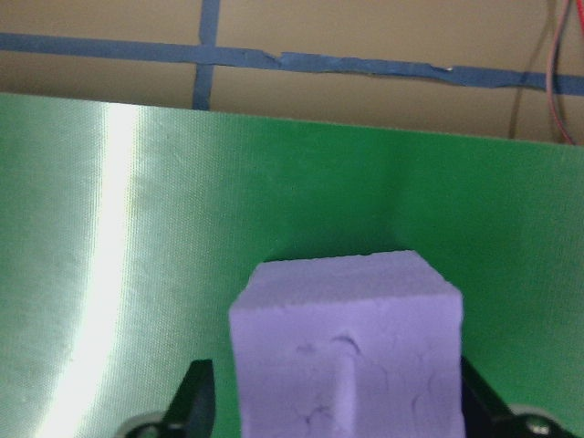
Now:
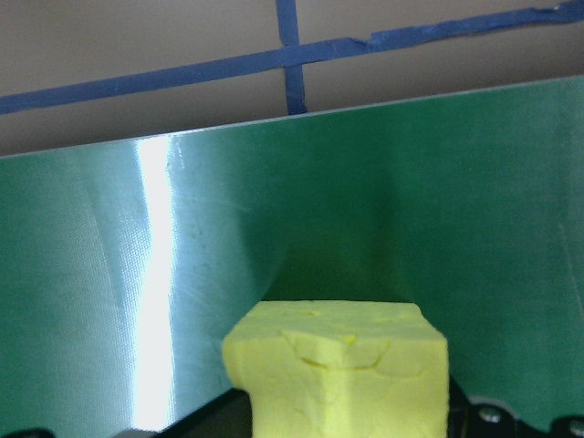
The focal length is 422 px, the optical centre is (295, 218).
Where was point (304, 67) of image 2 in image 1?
[215, 67]
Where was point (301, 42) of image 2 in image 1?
[217, 44]
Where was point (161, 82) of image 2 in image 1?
[80, 50]
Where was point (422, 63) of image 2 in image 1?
[322, 90]
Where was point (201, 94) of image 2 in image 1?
[114, 70]
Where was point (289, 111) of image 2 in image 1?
[193, 106]
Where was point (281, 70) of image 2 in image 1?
[193, 66]
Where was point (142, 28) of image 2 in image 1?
out of view
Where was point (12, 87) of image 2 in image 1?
out of view
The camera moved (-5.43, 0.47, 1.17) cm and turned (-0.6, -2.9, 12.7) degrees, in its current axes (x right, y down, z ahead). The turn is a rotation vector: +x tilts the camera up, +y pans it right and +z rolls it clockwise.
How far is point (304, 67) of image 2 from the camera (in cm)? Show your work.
Match in image 1: (215, 67)
Lens distortion: small
Corrected for the turn = (215, 67) rotated by (0.6, 2.9, -12.7) degrees = (205, 82)
Disparity in x = 205 - 304 = -99 px
Pixels from centre = 205 - 295 = -90 px
Depth = (focal length * move right - pixels from centre * move ahead) / disparity = (422 * (-5.43) - (-90) * 1.17) / (-99) = (-2291.46 - (-105.3)) / (-99) = -2186.16 / (-99) = 22.1 cm
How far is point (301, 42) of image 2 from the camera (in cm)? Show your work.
Match in image 1: (217, 44)
Lens distortion: small
Corrected for the turn = (217, 44) rotated by (0.6, 2.9, -12.7) degrees = (202, 60)
Disparity in x = 202 - 301 = -99 px
Pixels from centre = 202 - 295 = -93 px
Depth = (focal length * move right - pixels from centre * move ahead) / disparity = (422 * (-5.43) - (-93) * 1.17) / (-99) = (-2291.46 - (-108.81)) / (-99) = -2182.65 / (-99) = 22.0 cm
